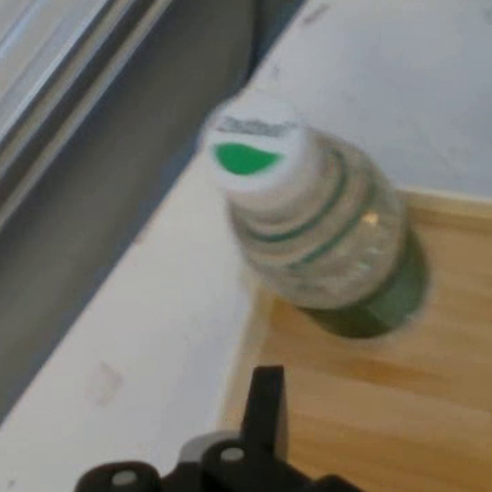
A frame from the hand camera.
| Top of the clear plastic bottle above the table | 19.2 cm |
